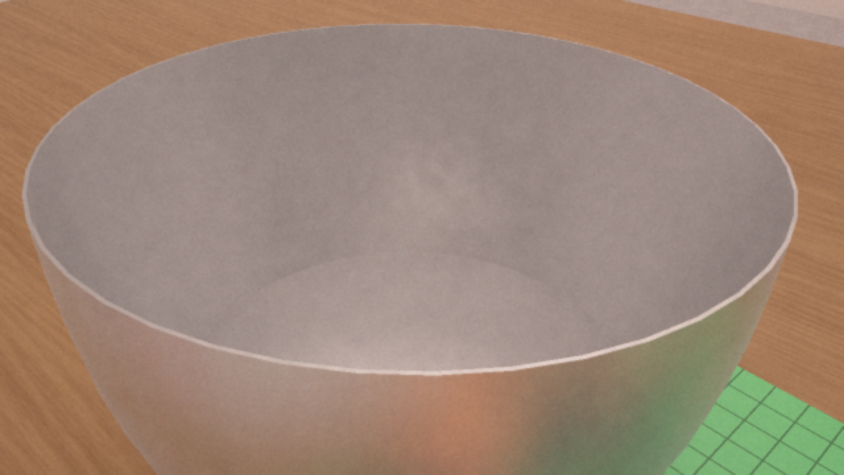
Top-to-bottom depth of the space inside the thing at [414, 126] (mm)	112
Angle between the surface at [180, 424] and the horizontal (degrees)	87
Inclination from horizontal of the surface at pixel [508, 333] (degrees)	0
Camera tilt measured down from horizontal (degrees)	33
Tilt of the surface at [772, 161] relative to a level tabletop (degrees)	89
